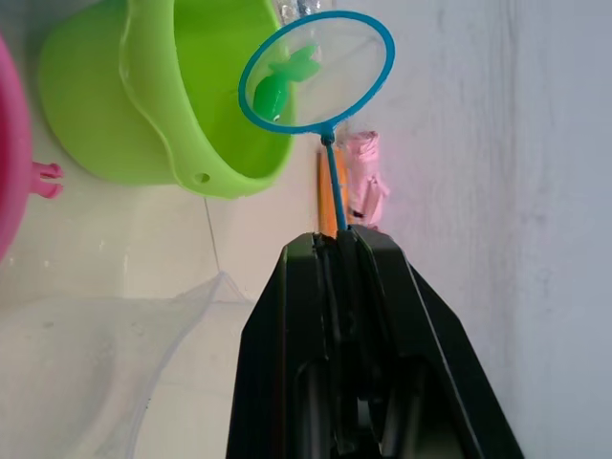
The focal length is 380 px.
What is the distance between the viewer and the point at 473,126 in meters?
0.659

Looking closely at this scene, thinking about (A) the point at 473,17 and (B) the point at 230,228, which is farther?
(A) the point at 473,17

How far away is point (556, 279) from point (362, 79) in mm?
653

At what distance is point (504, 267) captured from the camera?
69.4 centimetres

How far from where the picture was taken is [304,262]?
0.072m

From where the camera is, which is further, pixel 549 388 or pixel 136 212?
pixel 549 388

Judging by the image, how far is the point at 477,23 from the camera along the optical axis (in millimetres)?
630

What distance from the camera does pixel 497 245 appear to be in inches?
27.14

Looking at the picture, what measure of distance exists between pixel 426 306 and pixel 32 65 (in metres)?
0.200

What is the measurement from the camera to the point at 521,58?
0.605 m

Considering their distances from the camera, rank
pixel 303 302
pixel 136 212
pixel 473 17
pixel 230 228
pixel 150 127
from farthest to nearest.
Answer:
pixel 473 17, pixel 230 228, pixel 136 212, pixel 150 127, pixel 303 302

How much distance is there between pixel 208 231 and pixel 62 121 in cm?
16.0

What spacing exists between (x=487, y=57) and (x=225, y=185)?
0.637 metres

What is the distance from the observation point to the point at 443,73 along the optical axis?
0.658 meters

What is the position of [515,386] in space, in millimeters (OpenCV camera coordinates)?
(413, 316, 729)

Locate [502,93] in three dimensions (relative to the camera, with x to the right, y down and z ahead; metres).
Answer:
(0.335, -0.228, 0.633)

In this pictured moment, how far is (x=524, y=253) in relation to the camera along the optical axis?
674mm

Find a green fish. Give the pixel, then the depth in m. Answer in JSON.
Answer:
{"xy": [272, 88], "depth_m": 0.170}
